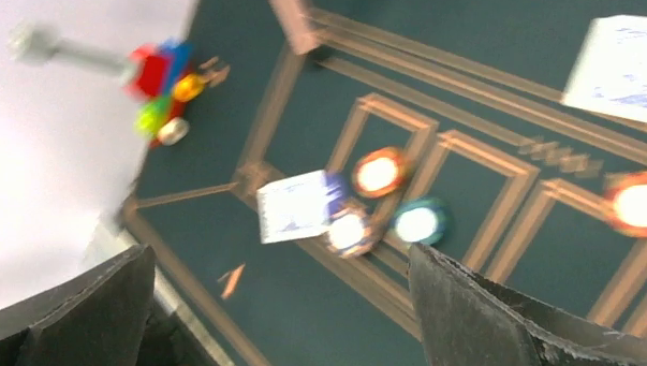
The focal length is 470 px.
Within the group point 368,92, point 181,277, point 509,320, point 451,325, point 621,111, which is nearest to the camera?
point 509,320

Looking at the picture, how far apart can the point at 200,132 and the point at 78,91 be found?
0.20m

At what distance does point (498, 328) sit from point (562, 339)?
13mm

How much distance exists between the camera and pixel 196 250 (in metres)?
0.61

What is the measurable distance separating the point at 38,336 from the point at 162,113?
1.915 ft

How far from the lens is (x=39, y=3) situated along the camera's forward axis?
56.0cm

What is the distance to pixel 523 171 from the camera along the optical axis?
0.37m

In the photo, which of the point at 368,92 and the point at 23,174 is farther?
the point at 23,174

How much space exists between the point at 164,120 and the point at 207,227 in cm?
16.0

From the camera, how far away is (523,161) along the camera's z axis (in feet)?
1.22

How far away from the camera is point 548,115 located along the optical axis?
1.192 ft

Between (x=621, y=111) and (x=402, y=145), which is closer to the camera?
(x=621, y=111)

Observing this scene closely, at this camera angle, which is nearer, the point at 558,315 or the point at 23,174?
the point at 558,315

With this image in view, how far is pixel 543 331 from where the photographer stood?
0.08 m

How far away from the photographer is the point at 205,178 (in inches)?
23.91

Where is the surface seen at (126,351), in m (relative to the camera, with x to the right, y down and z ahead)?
(-0.052, 0.044, 0.117)

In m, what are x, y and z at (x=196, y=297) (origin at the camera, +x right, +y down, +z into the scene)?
(-0.167, 0.151, 0.597)

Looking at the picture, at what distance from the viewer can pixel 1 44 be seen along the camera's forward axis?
1.812ft

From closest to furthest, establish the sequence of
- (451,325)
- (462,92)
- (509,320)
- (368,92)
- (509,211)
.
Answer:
1. (509,320)
2. (451,325)
3. (509,211)
4. (462,92)
5. (368,92)

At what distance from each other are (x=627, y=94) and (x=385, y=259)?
22.2 centimetres

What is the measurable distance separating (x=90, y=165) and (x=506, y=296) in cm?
73.9

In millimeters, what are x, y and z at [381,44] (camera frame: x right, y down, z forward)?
(55, -133, 459)

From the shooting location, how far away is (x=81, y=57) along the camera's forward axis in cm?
52.4
